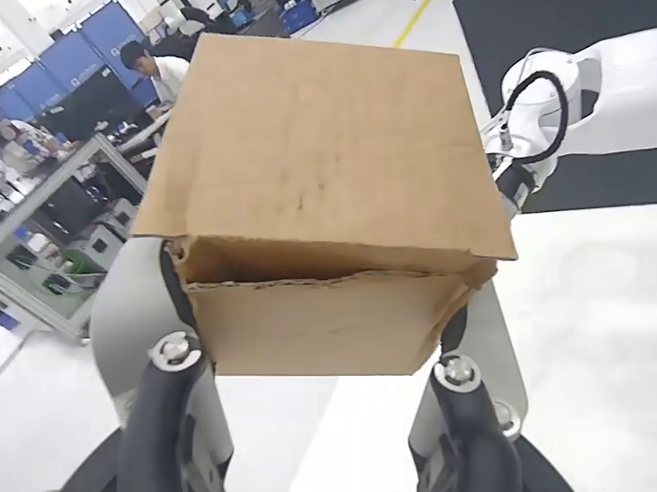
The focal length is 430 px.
### Does the carton located at x=323, y=211 measure wider than 8.2 inches across? Answer yes or no.
no

### What's the camera depth reading for the table located at x=652, y=327 in inches? Just the number.
20.9

